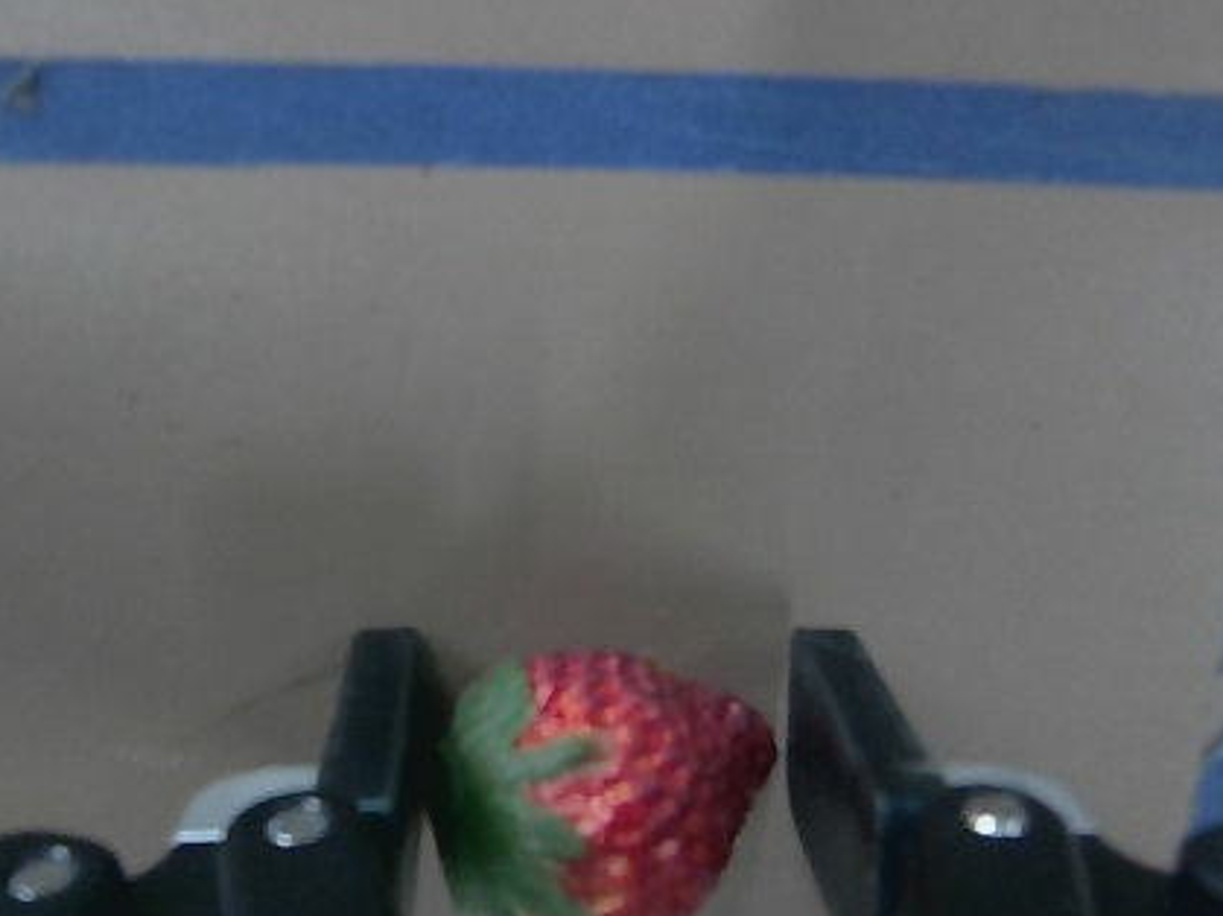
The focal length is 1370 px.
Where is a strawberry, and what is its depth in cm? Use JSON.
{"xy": [599, 774], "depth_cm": 12.7}
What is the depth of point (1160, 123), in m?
0.14
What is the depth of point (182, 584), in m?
0.15
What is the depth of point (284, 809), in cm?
11.4
